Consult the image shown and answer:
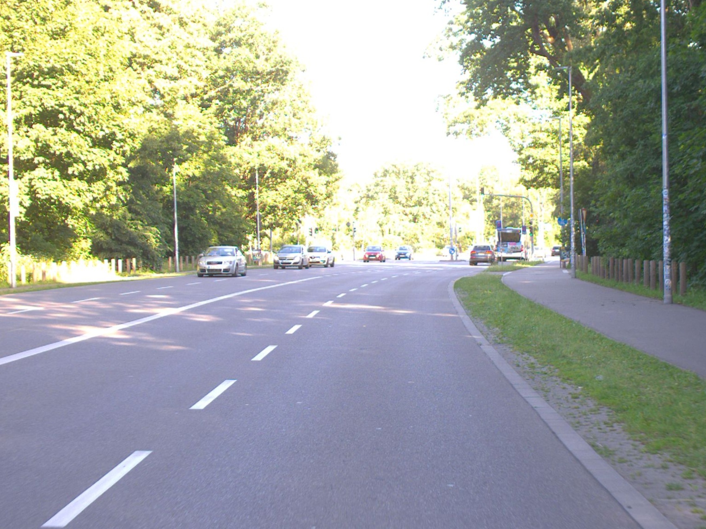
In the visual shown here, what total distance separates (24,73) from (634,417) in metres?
50.8

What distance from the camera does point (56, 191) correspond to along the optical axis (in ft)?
200

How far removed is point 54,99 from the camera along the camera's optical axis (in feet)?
196

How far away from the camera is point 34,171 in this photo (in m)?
62.1

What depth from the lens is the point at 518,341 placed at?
84.8ft

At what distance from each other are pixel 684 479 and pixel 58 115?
173 ft

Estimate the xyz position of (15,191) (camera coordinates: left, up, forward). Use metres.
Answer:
(13.15, 2.84, 61.87)

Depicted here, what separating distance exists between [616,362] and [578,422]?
19.6 ft

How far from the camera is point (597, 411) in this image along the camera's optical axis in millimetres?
14851

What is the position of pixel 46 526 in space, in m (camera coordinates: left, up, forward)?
(1.68, -1.43, 8.70)

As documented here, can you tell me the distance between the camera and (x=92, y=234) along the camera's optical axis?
7706 cm

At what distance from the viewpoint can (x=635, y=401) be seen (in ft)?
49.5

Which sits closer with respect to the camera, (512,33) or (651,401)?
(651,401)

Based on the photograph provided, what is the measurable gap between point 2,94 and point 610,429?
50.8 meters

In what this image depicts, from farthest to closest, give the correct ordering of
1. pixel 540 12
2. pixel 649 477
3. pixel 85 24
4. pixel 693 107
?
pixel 540 12
pixel 85 24
pixel 693 107
pixel 649 477

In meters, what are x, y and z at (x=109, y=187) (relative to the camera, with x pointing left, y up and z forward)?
(9.93, 3.10, 64.66)

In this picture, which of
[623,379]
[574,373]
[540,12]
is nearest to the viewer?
[623,379]

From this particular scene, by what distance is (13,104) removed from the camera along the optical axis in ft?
205

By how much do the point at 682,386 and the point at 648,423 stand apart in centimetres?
358

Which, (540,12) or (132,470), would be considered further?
(540,12)

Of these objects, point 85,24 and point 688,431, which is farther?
point 85,24

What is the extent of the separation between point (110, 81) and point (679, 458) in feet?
168

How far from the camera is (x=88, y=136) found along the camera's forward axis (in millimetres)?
60317
